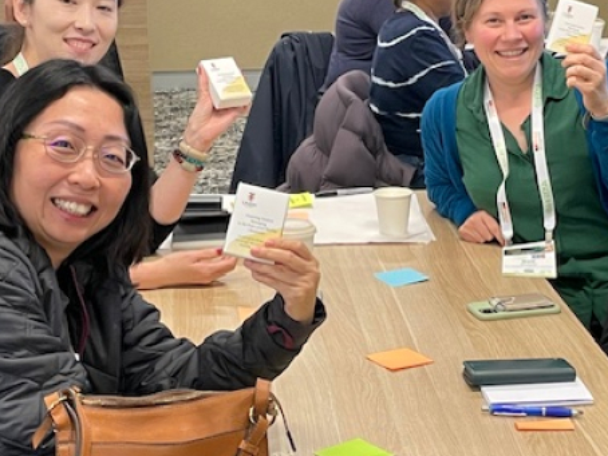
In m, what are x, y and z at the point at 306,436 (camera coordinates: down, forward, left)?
(0.34, 2.16, 0.00)

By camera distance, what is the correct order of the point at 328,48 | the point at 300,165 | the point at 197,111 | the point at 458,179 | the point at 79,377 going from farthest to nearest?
the point at 328,48 → the point at 300,165 → the point at 458,179 → the point at 197,111 → the point at 79,377

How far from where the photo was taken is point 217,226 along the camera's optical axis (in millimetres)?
3371

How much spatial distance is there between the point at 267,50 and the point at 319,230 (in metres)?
5.83

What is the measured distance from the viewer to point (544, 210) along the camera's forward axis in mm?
3228

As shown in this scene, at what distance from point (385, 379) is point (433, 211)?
1.15m

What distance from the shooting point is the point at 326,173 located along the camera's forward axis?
13.6ft

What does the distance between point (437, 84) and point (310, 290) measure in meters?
2.29

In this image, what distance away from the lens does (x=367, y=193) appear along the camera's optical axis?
3587mm

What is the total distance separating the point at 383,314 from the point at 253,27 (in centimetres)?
646

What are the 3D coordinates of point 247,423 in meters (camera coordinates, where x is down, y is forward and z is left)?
(0.25, 1.74, 0.07)

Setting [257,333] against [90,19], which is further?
[90,19]

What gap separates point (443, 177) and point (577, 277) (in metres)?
0.45

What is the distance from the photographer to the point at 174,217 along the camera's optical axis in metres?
2.99

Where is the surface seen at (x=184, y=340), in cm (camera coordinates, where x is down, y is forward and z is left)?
(20, 239, 21)

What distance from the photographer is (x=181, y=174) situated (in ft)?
9.56

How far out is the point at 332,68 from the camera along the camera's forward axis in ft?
16.2

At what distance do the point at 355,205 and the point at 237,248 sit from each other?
131cm

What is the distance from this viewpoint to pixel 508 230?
3.20m

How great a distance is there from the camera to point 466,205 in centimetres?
332

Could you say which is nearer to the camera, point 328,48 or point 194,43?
point 328,48

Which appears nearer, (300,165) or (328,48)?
(300,165)

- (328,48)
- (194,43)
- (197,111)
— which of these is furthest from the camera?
(194,43)
